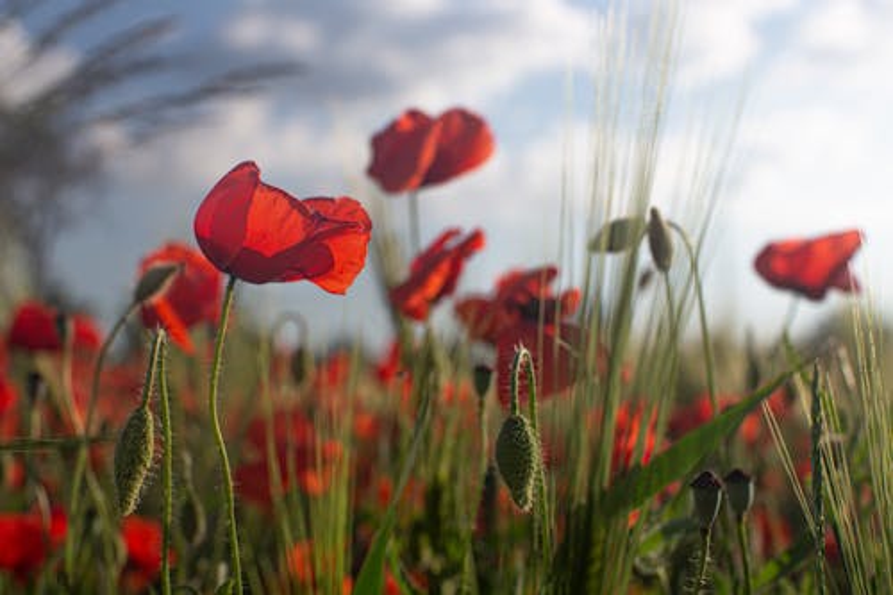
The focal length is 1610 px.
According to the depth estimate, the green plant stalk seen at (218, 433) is 56 cm from the camera.
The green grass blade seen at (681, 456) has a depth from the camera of 62 cm.
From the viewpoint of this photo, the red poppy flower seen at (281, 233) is 60 cm away.
